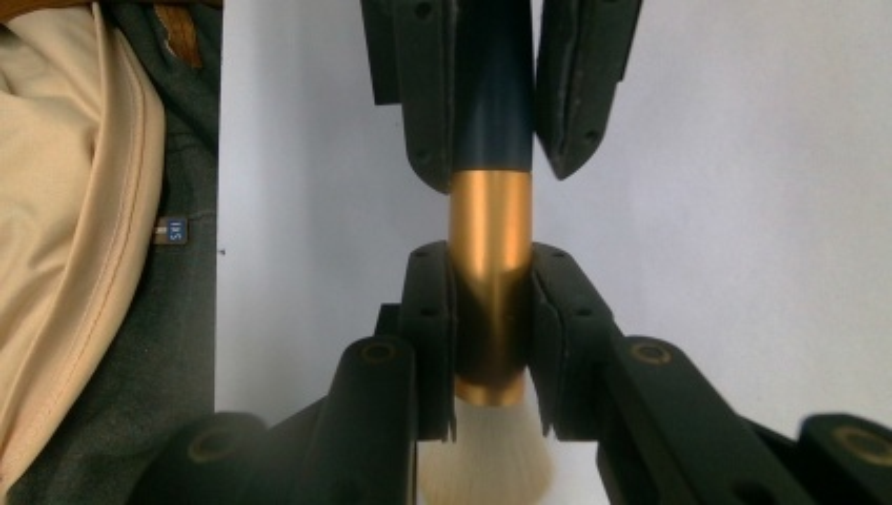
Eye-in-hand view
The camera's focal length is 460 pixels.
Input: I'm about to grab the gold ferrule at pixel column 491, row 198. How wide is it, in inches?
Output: Around 0.5 in, I'd say.
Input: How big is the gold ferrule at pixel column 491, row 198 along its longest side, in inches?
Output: Looks like 1.6 in.
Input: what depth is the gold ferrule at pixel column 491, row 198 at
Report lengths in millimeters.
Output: The depth is 79 mm.
